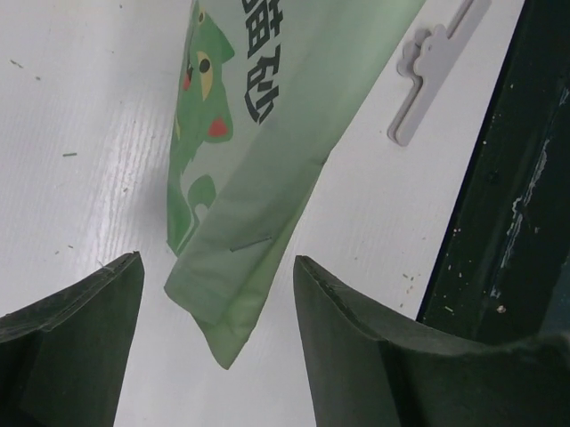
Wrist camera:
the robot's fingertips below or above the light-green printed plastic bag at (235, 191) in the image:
below
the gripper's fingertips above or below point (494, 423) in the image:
above
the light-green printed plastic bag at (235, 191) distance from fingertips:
0.05 m
